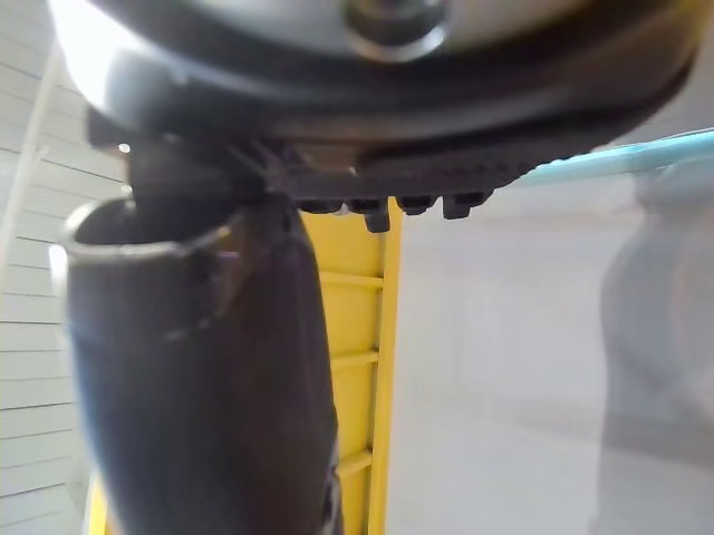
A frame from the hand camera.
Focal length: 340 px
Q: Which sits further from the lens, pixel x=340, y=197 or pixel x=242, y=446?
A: Pixel x=340, y=197
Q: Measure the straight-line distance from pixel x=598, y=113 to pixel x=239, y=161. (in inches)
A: 2.8 inches
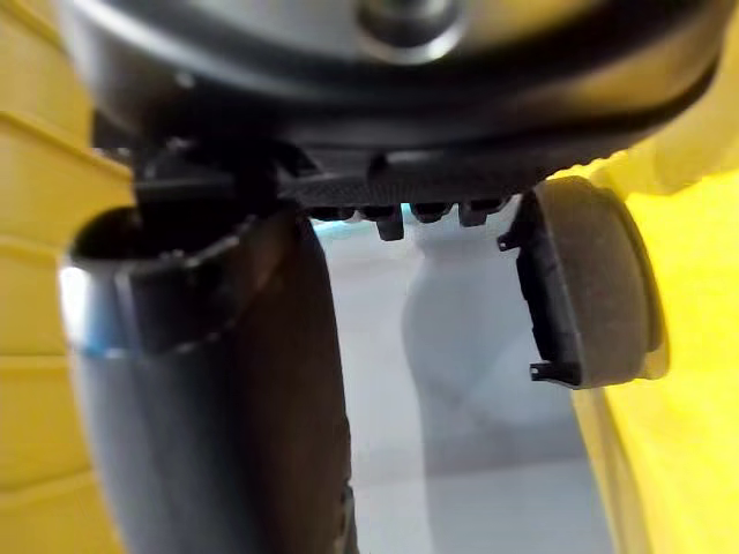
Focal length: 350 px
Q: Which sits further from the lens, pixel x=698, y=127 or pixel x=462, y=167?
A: Pixel x=698, y=127
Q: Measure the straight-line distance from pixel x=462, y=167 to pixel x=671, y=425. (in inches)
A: 8.6 inches
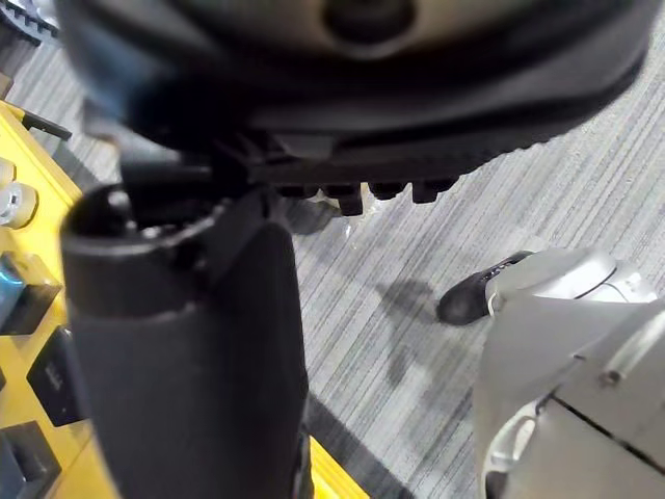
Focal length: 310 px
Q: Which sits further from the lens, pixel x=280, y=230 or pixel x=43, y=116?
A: Pixel x=43, y=116
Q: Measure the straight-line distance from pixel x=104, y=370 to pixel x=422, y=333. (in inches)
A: 25.1 inches
